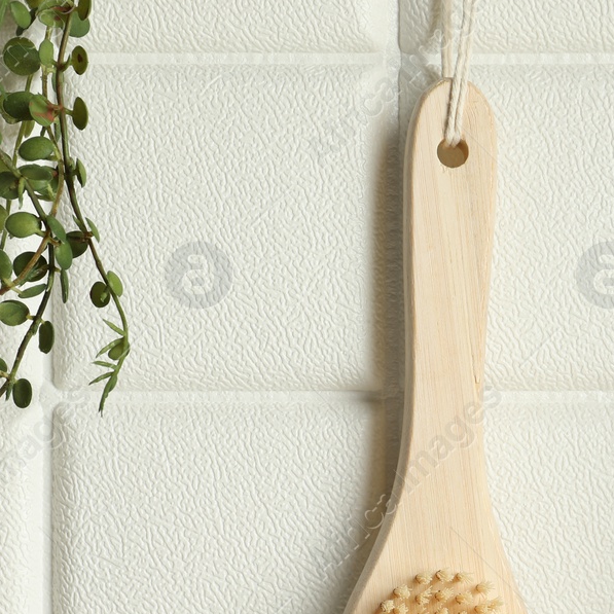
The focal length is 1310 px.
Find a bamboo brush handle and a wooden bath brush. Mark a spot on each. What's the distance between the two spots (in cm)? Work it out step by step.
Bamboo brush handle: at (448, 273), depth ≈ 40.6 cm
Wooden bath brush: at (438, 569), depth ≈ 40.9 cm
Gap across the image ≈ 9.2 cm
Depth gap = 40.9 - 40.6 = 0.3 cm
Total distance = sqrt(gap across the image^2 + depth gap^2) = sqrt(9.2^2 + 0.3^2) = 9.2 cm
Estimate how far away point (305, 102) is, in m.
0.419
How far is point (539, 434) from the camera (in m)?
0.421
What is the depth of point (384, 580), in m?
0.409
